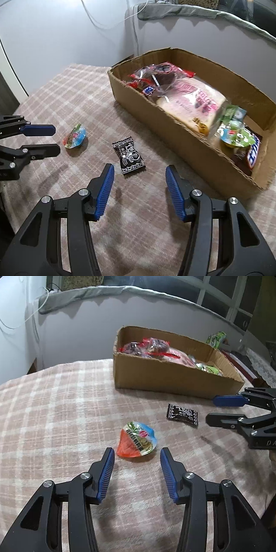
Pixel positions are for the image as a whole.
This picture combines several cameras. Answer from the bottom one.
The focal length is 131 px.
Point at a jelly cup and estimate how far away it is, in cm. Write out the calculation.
Position in the image: (137, 440)
Edge pixels: (119, 437), (156, 445)
Size in pixels = √((156 - 119)² + (445 - 437)²) = 38 px
Real size ≈ 4.2 cm
Depth = focal length · real size / size in pixels = 131 · 4.2 / 38 = 14.5 cm
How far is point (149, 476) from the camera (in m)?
0.134
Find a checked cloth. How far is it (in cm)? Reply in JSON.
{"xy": [44, 424], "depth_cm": 15.0}
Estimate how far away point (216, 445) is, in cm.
16.9
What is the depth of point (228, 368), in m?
0.239
